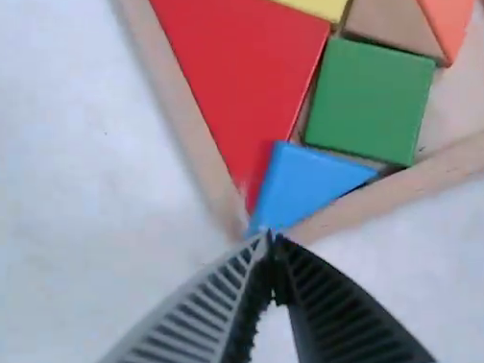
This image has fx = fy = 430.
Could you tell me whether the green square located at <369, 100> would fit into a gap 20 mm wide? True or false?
false

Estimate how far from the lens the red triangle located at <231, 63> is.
139 mm

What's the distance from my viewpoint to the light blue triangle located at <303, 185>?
140 mm

